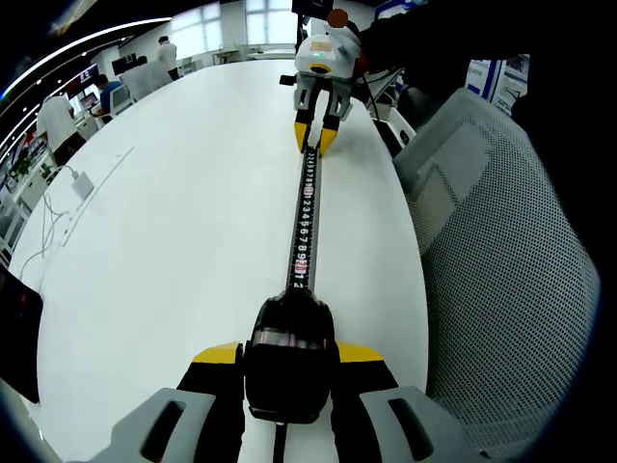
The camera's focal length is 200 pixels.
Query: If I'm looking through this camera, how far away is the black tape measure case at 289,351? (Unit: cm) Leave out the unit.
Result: 8.4
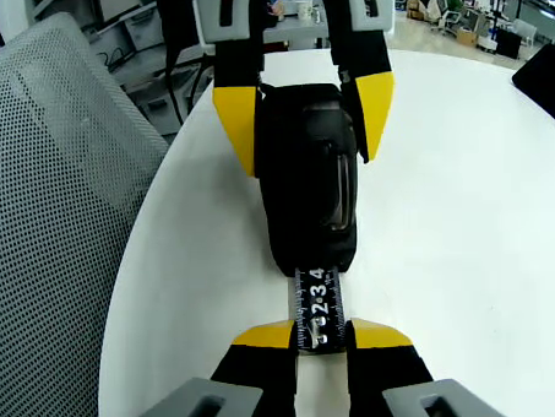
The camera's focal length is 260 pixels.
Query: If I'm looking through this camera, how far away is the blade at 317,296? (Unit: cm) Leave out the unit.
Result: 12.3
